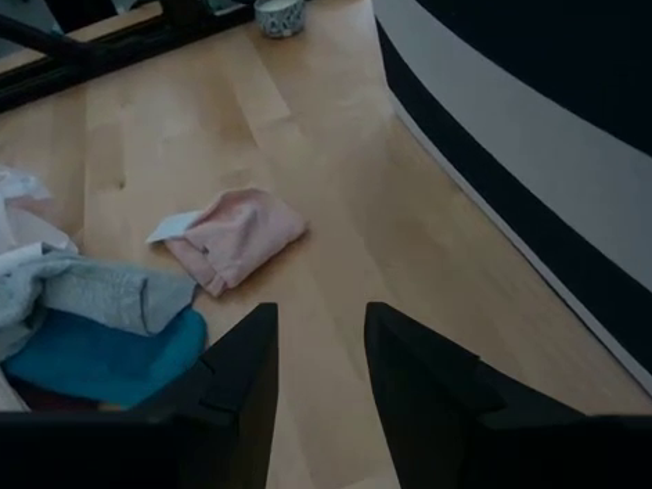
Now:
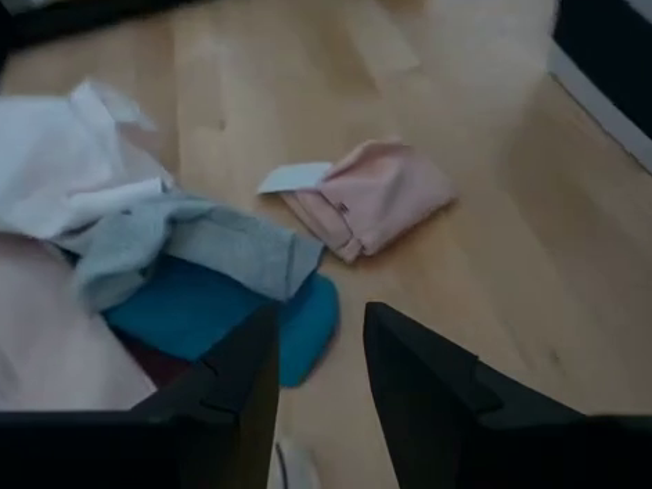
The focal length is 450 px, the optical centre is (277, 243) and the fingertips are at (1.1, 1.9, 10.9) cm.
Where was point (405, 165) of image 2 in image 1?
[258, 208]
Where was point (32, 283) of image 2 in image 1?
out of view
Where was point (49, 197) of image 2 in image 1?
out of view
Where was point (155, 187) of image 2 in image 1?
[36, 250]
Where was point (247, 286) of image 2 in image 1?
[111, 327]
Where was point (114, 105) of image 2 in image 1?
[4, 182]
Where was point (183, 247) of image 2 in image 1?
[55, 299]
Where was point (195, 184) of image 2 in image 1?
[95, 241]
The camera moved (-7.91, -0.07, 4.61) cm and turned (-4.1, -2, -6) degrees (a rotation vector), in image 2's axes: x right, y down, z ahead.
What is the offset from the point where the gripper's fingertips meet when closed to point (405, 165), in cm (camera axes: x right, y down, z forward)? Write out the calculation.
In image 1: (258, 208)
Lens distortion: small
Corrected for the turn = (258, 208) rotated by (4.1, 2, 6) degrees = (279, 174)
Disparity in x = 279 - 405 = -126 px
Pixels from centre = 279 - 277 = 2 px
Depth = (focal length × move right - pixels from centre × move ahead) / disparity = (450 × (-7.91) - 2 × 4.61) / (-126) = (-3559.5 - 9.22) / (-126) = -3568.72 / (-126) = 28.3 cm
Right of the camera = (x - centre x) × depth / focal length = (405 - 277) × 28.3 / 450 = 8.0 cm
Down from the camera = (y - centre y) × depth / focal length = (165 - 243) × 28.3 / 450 = -4.9 cm
From the fingertips = (right, down, depth) - fingertips = (8.0, -4.9, 28.3) - (1.1, 1.9, 10.9) = (6.9, -6.8, 17.4) cm
Between the fingers? no
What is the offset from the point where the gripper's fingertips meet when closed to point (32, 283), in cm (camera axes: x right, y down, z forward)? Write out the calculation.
In image 1: out of view, so can't triangulate
Depth by eye ≈ 24.8 cm
Right of the camera = (x - centre x) × depth / focal length = (32 - 277) × 24.8 / 450 = -13.5 cm
Down from the camera = (y - centre y) × depth / focal length = (283 - 243) × 24.8 / 450 = 2.2 cm
From the fingertips = (right, down, depth) - fingertips = (-13.5, 2.2, 24.8) - (1.1, 1.9, 10.9) = (-14.6, 0.3, 13.9) cm
Between the fingers? no
